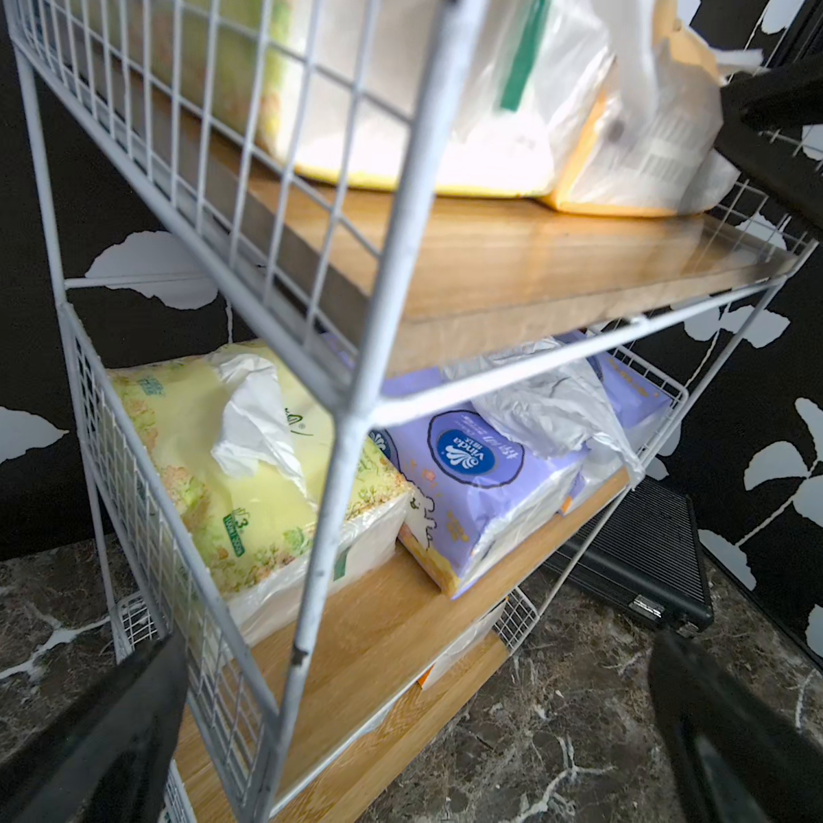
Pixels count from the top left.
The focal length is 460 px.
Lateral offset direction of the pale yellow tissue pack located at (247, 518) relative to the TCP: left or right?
Left
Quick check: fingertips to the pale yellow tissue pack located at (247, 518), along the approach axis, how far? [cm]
6.7 cm
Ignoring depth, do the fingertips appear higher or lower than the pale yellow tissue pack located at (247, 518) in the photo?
Lower
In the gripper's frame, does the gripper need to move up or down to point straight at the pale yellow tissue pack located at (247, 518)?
Down
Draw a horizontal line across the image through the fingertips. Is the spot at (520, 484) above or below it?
Above
